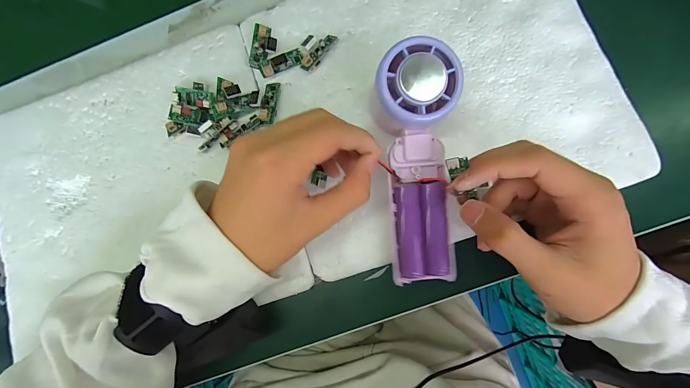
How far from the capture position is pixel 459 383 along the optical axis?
340 millimetres

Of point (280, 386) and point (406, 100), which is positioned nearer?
point (406, 100)

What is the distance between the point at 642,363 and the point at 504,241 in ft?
0.384

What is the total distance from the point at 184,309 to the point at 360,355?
0.736ft

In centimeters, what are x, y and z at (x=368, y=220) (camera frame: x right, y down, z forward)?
(1.9, 2.1, 24.8)

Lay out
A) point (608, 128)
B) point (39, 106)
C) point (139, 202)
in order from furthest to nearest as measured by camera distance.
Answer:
point (39, 106) → point (139, 202) → point (608, 128)

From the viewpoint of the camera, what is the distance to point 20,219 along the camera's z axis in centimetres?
28.4

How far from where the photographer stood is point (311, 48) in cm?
26.6

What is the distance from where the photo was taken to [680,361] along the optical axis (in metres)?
0.173

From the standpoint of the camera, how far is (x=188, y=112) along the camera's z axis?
0.259 meters

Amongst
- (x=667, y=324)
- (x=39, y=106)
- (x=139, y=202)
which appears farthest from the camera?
(x=39, y=106)

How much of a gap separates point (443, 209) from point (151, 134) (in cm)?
26.0

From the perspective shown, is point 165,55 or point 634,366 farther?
point 165,55

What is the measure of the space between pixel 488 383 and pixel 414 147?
308mm

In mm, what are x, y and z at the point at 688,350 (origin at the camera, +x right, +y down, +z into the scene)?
(191, 87, 172)

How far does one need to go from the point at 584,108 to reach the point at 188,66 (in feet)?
1.100

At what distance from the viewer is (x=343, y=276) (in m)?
0.247

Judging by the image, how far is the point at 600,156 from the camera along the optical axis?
0.232m

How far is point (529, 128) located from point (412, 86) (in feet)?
0.360

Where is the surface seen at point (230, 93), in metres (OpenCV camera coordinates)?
(-0.093, -0.081, 0.251)

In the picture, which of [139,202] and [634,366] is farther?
[139,202]

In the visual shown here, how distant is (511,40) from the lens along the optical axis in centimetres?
25.2

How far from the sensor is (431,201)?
0.738 feet
